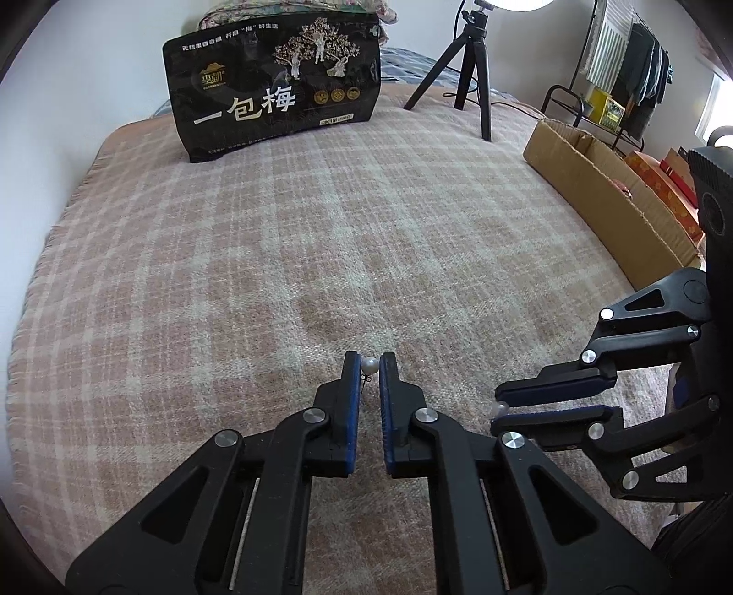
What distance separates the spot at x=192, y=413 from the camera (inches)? ~4.4 in
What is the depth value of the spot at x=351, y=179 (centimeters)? ~22.7 cm
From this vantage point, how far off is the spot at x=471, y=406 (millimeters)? ~129 mm
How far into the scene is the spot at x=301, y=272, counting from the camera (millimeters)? ~166 mm
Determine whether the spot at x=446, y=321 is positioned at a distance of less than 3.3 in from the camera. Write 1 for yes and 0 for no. 0
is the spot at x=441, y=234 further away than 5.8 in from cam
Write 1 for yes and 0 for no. 1
